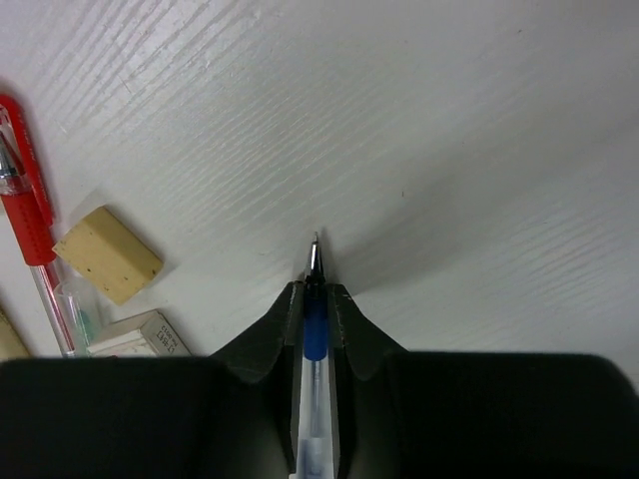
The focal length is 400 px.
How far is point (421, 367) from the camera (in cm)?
3.4
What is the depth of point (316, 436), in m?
0.19
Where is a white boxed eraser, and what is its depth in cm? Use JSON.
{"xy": [143, 334], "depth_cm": 15.3}
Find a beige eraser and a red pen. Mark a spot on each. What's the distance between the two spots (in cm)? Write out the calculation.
Beige eraser: pixel (98, 246), depth: about 13.8 cm
Red pen: pixel (23, 194), depth: about 13.7 cm
Gap in the image plane: about 3.2 cm
Depth gap = 13.8 - 13.7 = 0.1 cm
Distance = sqrt(gap in the image plane^2 + depth gap^2) = sqrt(3.2^2 + 0.1^2) = 3.2 cm
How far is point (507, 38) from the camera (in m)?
0.10
